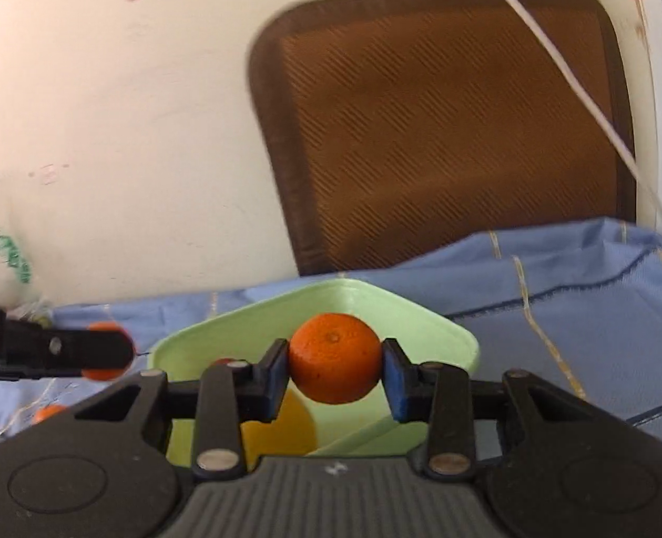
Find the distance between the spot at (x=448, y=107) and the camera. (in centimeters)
About 32.9 centimeters
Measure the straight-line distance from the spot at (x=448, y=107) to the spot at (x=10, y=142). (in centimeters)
About 58.4 centimeters
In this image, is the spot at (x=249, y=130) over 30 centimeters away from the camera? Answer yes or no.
Yes
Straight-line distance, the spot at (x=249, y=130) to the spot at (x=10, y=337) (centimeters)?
About 32.1 centimeters
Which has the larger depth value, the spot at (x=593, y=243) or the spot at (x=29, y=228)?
The spot at (x=29, y=228)
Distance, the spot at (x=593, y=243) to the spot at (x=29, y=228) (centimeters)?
About 73.0 centimeters
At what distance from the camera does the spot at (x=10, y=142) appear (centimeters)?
About 40.8 centimeters
